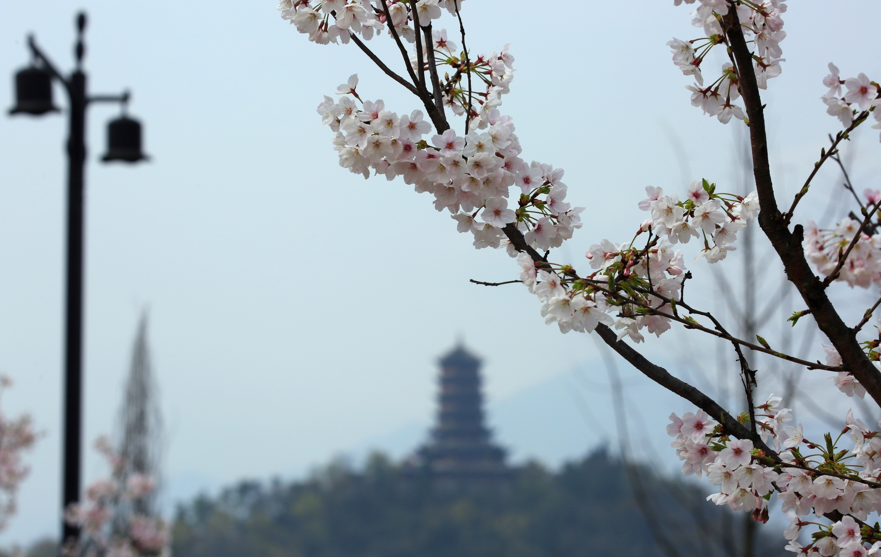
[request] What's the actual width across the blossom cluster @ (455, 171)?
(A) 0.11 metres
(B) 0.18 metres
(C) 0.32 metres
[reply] (A) 0.11 metres
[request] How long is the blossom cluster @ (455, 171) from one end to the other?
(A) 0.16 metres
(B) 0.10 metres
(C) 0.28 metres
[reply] (C) 0.28 metres
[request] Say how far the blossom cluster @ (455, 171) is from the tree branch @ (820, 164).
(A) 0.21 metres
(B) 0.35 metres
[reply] (B) 0.35 metres
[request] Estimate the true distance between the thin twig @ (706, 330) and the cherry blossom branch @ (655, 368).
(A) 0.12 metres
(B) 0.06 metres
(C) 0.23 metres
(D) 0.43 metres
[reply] (B) 0.06 metres
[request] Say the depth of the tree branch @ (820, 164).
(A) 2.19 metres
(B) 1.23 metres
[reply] (B) 1.23 metres
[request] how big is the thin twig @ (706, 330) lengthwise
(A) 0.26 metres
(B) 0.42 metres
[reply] (A) 0.26 metres
